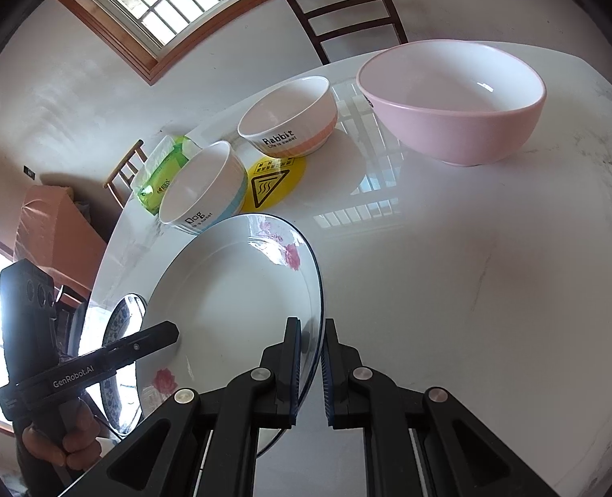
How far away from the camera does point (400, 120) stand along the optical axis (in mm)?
134

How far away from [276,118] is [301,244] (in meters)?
0.220

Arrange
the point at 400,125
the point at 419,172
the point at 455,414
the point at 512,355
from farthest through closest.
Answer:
the point at 419,172 > the point at 400,125 > the point at 512,355 > the point at 455,414

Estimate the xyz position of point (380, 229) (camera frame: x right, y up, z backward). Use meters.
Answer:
(0.057, 0.015, -0.185)

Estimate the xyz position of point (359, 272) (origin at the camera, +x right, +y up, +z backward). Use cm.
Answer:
(3.8, -1.7, -17.7)

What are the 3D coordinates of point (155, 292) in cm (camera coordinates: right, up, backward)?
(-13.3, -3.7, -18.8)

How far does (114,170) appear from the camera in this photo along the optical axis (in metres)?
1.112

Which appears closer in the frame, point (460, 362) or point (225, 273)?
point (460, 362)

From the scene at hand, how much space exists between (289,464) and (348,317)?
11.9 cm

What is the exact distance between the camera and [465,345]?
0.120 metres

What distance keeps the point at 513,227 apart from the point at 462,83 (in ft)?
0.462

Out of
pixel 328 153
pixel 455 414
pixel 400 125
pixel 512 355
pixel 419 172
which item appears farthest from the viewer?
pixel 328 153

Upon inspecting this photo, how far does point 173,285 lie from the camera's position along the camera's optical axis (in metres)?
0.193

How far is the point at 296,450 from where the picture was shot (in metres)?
0.130

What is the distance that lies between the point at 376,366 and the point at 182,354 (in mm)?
146

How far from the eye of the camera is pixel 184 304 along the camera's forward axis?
0.187 meters

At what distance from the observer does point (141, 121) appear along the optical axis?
1059 millimetres

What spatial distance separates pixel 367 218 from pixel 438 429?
0.165 metres

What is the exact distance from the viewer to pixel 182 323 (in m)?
0.180

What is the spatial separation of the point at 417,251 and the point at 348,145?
14.5 centimetres

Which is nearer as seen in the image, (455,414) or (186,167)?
(455,414)

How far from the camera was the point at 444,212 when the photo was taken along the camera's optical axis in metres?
0.166

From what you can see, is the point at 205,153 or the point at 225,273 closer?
the point at 225,273
